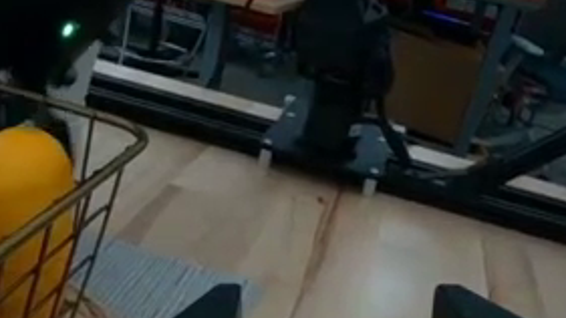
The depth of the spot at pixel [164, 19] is 3.6 metres.
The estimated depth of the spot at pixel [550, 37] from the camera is 3.3 metres.
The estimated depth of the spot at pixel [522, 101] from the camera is 3.6 metres.
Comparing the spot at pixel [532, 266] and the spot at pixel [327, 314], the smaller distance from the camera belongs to the spot at pixel [327, 314].
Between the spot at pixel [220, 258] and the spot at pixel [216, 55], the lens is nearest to the spot at pixel [220, 258].
